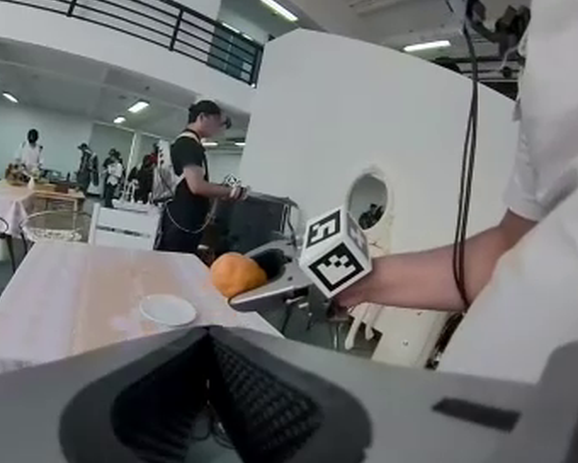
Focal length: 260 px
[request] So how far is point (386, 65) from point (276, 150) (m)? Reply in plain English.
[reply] Just about 1.80 metres.
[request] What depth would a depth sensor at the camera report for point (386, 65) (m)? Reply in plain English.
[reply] 2.59 metres from the camera.
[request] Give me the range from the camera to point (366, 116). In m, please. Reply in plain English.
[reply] 2.79 metres or so.
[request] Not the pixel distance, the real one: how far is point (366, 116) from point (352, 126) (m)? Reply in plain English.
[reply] Roughly 0.19 metres.
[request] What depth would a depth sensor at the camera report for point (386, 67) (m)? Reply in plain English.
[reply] I'd estimate 2.60 metres.
